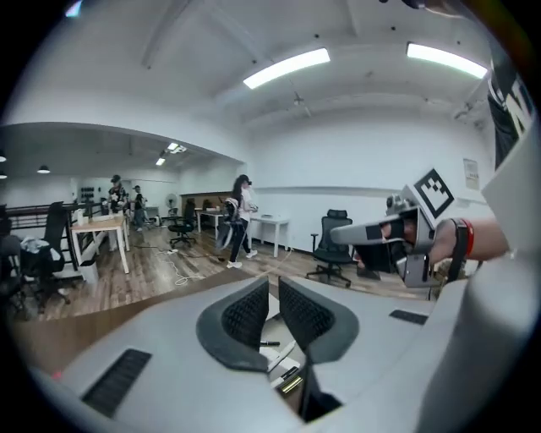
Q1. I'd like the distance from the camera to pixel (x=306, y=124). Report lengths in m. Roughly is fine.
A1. 2.31 m.

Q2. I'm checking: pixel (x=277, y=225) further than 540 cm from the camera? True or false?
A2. False.

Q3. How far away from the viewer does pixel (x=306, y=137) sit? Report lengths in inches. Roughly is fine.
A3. 93 in.

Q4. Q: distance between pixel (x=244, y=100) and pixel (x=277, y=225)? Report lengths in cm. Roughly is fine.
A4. 277 cm.

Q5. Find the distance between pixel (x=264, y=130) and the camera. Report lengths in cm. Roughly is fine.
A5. 287 cm.

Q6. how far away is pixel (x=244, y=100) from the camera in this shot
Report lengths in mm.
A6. 2158 mm.

